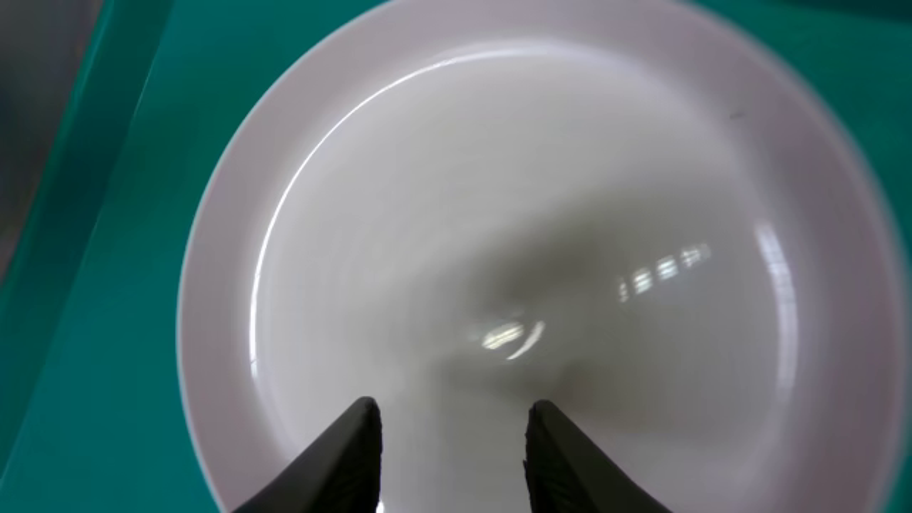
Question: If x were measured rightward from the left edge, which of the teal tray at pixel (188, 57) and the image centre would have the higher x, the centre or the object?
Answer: The centre

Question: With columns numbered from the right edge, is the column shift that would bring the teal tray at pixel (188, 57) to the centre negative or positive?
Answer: Negative

